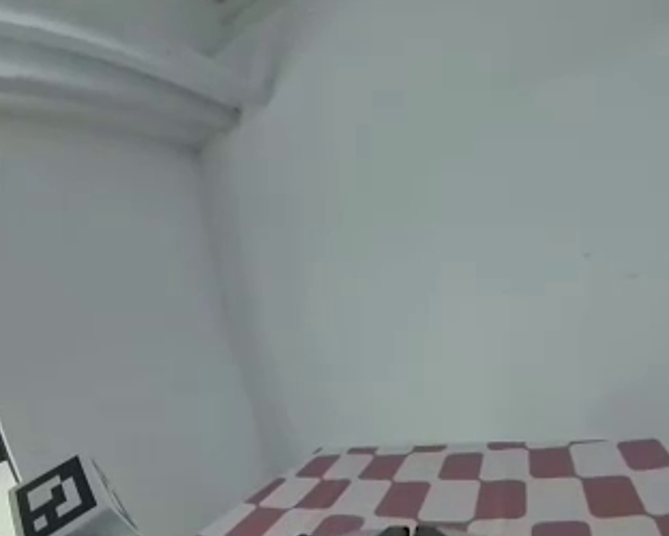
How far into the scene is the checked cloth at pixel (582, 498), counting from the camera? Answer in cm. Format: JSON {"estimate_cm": 23.6}
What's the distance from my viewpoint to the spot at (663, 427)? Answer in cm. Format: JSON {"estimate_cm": 58.4}
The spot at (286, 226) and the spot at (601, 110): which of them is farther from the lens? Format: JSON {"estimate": "spot at (286, 226)"}
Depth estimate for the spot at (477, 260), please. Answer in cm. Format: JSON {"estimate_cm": 96.3}
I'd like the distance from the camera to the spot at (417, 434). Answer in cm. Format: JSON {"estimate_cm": 107.8}
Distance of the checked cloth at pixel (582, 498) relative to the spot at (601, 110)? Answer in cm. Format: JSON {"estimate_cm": 103.3}
